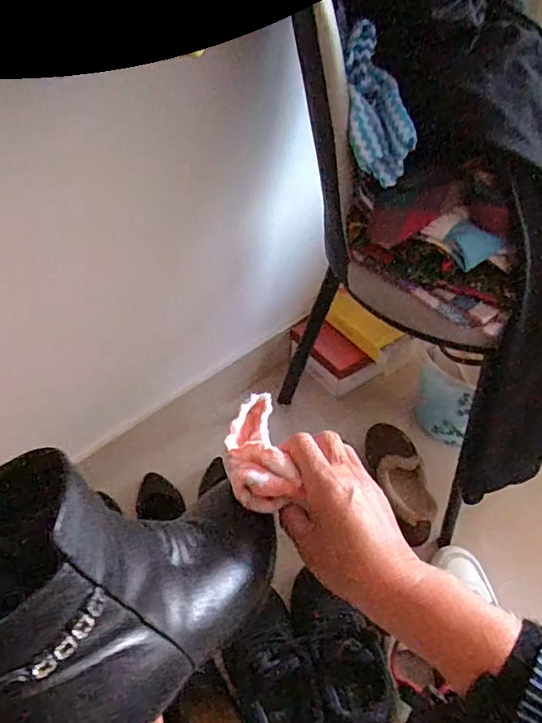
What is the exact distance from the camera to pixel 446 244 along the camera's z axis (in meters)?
0.618

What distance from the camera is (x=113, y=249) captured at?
102.7 cm

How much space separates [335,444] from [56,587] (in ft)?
0.756

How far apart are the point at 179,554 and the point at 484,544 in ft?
2.390

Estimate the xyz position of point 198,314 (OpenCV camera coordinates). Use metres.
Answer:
(-0.145, -0.094, 1.083)

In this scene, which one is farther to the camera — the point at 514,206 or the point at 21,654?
the point at 514,206

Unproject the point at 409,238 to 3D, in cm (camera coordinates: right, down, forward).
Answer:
(17.0, -15.1, 66.3)

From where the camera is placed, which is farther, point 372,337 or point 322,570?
point 372,337

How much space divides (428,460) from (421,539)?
0.243m

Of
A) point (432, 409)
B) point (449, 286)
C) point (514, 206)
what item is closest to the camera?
point (514, 206)

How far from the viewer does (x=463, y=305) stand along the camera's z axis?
2.143 feet

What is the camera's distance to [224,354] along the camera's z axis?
110.4cm

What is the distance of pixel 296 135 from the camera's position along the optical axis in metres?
0.954

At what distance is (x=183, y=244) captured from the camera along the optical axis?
3.405 feet

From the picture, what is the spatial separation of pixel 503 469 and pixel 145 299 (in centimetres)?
71.0

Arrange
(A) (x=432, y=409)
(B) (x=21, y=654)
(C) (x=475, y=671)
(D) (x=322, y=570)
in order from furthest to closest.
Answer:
1. (A) (x=432, y=409)
2. (D) (x=322, y=570)
3. (C) (x=475, y=671)
4. (B) (x=21, y=654)

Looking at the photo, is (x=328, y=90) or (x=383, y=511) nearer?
(x=383, y=511)

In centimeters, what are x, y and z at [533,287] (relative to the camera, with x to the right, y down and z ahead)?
(30.3, -8.5, 62.2)

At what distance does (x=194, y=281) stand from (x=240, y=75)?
37.2cm

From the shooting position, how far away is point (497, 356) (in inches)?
27.46

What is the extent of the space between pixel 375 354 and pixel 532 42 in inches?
23.29

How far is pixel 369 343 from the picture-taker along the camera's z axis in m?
1.091

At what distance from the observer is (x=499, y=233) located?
1.999 ft
